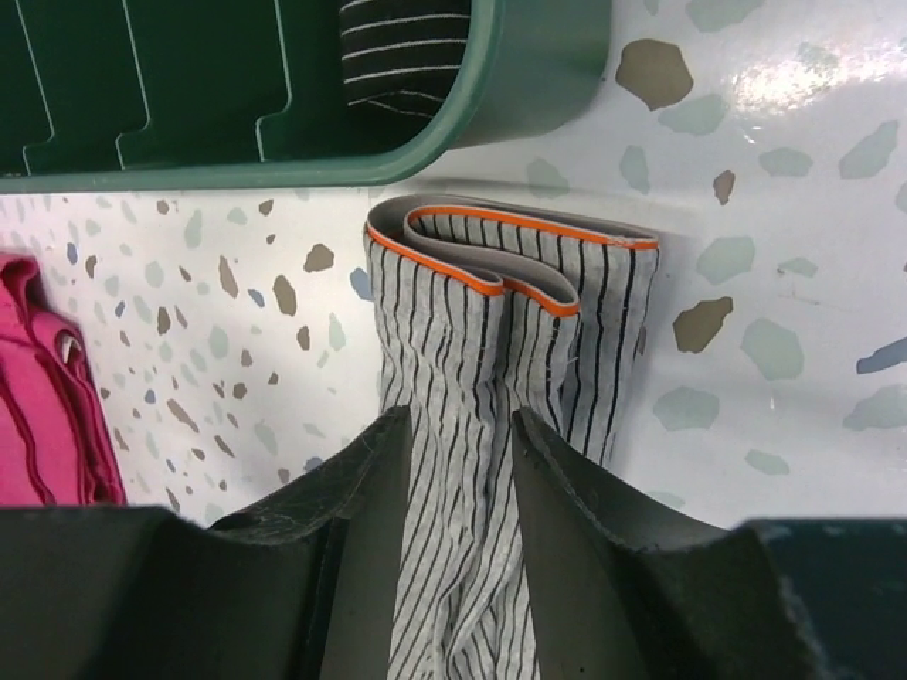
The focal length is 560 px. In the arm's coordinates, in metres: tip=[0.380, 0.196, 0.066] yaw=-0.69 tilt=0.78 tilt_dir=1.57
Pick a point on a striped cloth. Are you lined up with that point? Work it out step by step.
Striped cloth: at (512, 308)
Spot straight below the gripper: (515, 379)
Error right in the image ≈ -0.002 m
Error up in the image ≈ 0.023 m
Image right, in the arm's axes = (cos(yaw), sin(yaw)) = (cos(-0.69), sin(-0.69)) = (0.771, -0.637)
Image up, in the arm's axes = (-sin(yaw), cos(yaw)) = (0.637, 0.771)
Move = error right * image right + error up * image up = -0.002 * (0.771, -0.637) + 0.023 * (0.637, 0.771) = (0.013, 0.019) m
Target = tip + move = (0.380, 0.196) + (0.013, 0.019) = (0.393, 0.215) m
Distance to move = sqrt(0.013^2 + 0.019^2) = 0.023 m
Lined up (within 0.02 m)? 0.023 >= 0.02, so no
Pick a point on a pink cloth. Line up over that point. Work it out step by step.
Pink cloth: at (58, 461)
Spot straight below the gripper: (515, 379)
Error right in the image ≈ -0.375 m
Error up in the image ≈ -0.138 m
Image right, in the arm's axes = (cos(yaw), sin(yaw)) = (cos(-0.69), sin(-0.69)) = (0.771, -0.637)
Image up, in the arm's axes = (-sin(yaw), cos(yaw)) = (0.637, 0.771)
Move = error right * image right + error up * image up = -0.375 * (0.771, -0.637) + (-0.138) * (0.637, 0.771) = (-0.377, 0.132) m
Target = tip + move = (0.380, 0.196) + (-0.377, 0.132) = (0.003, 0.328) m
Distance to move = sqrt((-0.377)^2 + 0.132^2) = 0.399 m
Lined up already (within 0.02 m)? 0.399 >= 0.02, so no
